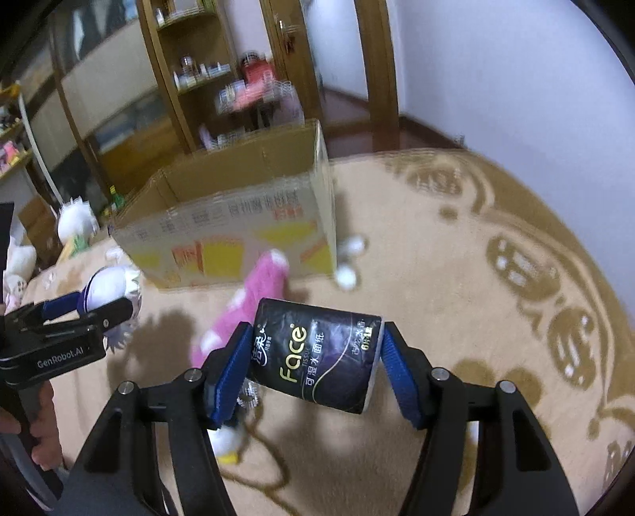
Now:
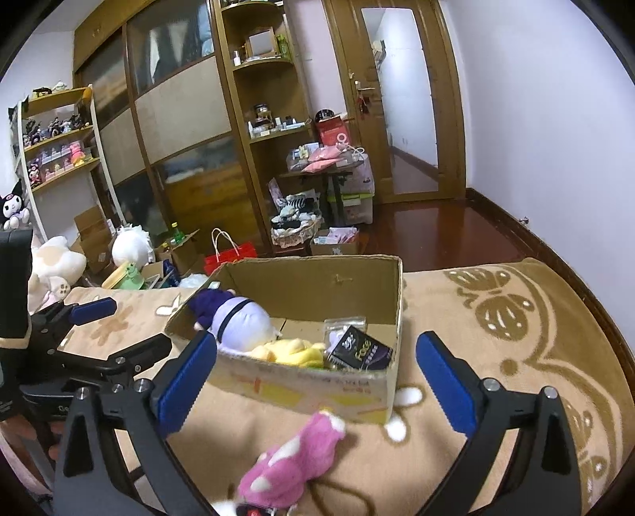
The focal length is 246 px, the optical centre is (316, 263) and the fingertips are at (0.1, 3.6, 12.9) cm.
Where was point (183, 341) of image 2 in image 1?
[126, 229]
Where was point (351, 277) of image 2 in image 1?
[275, 147]
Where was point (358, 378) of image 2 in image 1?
[285, 189]
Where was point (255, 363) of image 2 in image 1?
[189, 212]
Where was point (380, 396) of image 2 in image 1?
[313, 218]
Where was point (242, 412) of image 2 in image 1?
[194, 302]
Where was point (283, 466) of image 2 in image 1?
[230, 314]
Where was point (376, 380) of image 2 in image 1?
[302, 190]
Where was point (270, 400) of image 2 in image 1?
[215, 279]
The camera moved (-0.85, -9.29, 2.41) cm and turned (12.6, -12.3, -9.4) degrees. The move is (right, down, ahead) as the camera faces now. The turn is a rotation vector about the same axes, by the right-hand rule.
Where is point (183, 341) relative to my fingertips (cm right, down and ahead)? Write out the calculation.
In image 1: (126, 229)
Lens distortion: too large to triangulate
Estimated depth ≈ 21.3 cm
Right of the camera ≈ -13.5 cm
Down from the camera ≈ 7.9 cm
Offset = (right, down, depth) - fingertips = (-13.5, 7.9, 21.3) - (0.1, 3.6, 12.9) = (-13.6, 4.3, 8.4) cm
Between the fingers? no
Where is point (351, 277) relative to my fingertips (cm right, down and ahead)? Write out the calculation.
In image 1: (275, 147)
Lens distortion: too large to triangulate
Estimated depth ≈ 28.4 cm
Right of the camera = (x - centre x) * depth / focal length = (351 - 316) * 28.4 / 246 = 4.0 cm
Down from the camera = (y - centre y) * depth / focal length = (277 - 263) * 28.4 / 246 = 1.6 cm
Offset = (right, down, depth) - fingertips = (4.0, 1.6, 28.4) - (0.1, 3.6, 12.9) = (3.9, -2.0, 15.5) cm
Between the fingers? no
